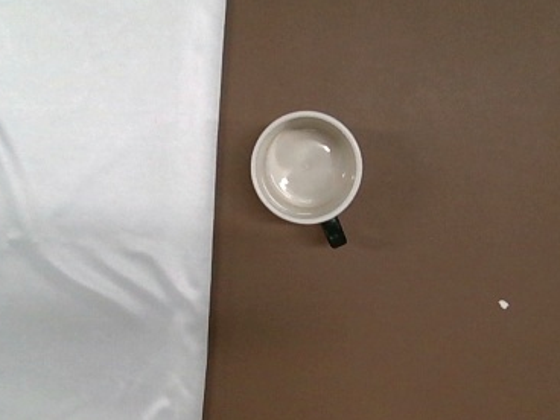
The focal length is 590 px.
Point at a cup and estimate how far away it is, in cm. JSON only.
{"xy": [305, 165], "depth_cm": 58.1}
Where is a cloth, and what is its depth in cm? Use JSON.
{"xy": [14, 58], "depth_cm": 57.1}
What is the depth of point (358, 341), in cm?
61.7
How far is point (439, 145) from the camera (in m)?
0.574
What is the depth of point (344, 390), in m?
0.628
